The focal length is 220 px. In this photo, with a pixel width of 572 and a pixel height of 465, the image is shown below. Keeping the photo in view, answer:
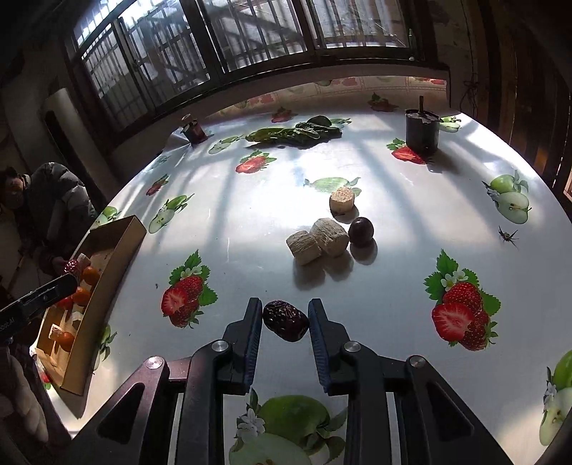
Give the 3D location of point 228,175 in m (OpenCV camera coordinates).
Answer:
(-0.094, -0.125, 0.358)

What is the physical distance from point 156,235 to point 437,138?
47.3 cm

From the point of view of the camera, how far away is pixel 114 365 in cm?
16.9

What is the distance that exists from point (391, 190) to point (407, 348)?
179 mm

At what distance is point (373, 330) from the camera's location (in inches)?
5.64

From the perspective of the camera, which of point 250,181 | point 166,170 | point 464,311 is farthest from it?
point 166,170

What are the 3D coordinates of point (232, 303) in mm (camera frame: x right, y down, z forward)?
(-45, 51, 191)

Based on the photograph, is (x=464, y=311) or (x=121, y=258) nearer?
(x=464, y=311)

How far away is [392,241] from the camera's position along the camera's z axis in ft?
0.615

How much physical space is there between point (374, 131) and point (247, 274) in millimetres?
347

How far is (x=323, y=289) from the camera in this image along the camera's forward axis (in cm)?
17.7

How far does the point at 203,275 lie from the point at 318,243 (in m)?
0.124

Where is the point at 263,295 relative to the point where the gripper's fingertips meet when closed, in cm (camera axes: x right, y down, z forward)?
(-1.8, 0.6, 6.0)

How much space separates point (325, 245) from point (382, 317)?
76 mm

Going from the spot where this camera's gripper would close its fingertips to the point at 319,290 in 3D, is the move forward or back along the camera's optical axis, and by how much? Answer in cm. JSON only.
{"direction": "forward", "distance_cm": 4.9}

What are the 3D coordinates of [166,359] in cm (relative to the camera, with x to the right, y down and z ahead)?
(-10.9, 10.5, 16.6)

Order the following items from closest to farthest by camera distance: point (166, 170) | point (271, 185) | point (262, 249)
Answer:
point (262, 249) < point (271, 185) < point (166, 170)

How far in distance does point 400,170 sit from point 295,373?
0.269 meters

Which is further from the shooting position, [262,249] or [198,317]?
[262,249]

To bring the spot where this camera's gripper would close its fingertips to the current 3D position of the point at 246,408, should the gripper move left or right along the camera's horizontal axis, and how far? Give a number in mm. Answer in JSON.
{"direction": "left", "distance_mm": 28}

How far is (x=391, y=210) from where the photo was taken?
0.696 ft

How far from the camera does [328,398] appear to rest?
120mm

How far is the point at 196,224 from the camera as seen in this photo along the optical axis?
0.940 ft

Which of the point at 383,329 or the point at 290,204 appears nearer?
the point at 383,329

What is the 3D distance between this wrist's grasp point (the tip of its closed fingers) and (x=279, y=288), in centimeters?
6.0

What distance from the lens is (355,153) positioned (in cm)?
30.4

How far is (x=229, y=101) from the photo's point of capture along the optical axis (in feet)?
3.521
